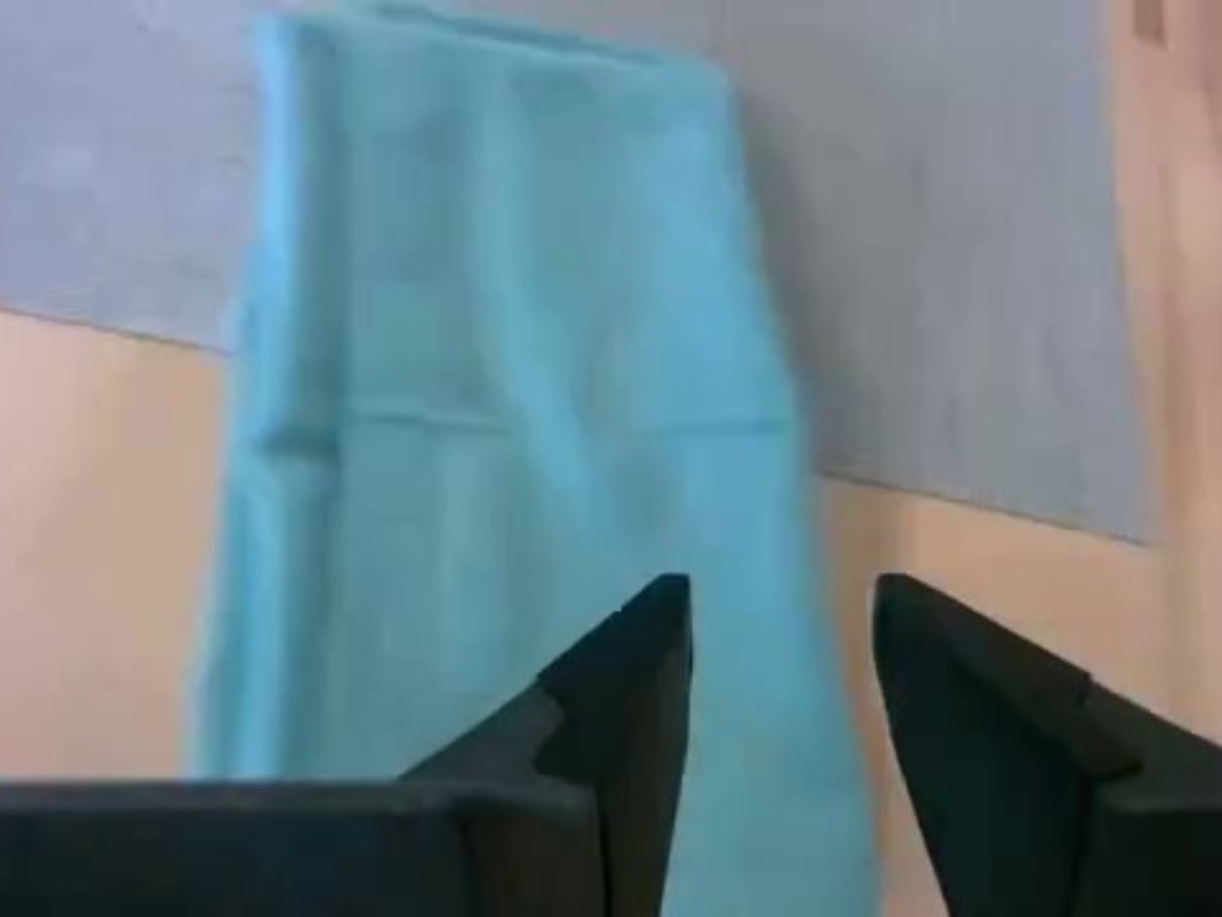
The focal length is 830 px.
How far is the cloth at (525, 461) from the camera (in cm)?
18.7
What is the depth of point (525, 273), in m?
0.209
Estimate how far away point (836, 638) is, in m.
0.204
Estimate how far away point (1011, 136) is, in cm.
30.4
